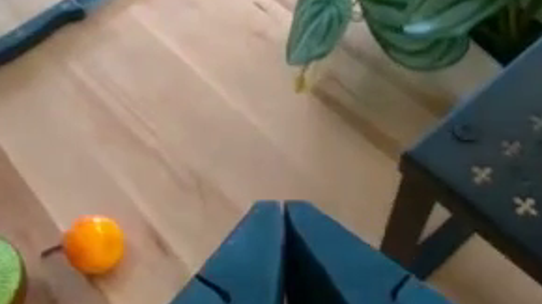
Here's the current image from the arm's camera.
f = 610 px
pixel (266, 36) depth	43.8 centimeters
pixel (533, 237) depth	18.8 centimeters
pixel (227, 250) depth	8.3 centimeters
pixel (88, 267) depth	32.0 centimeters
pixel (399, 88) depth	40.3 centimeters
pixel (455, 45) depth	32.0 centimeters
pixel (316, 176) observed depth	36.8 centimeters
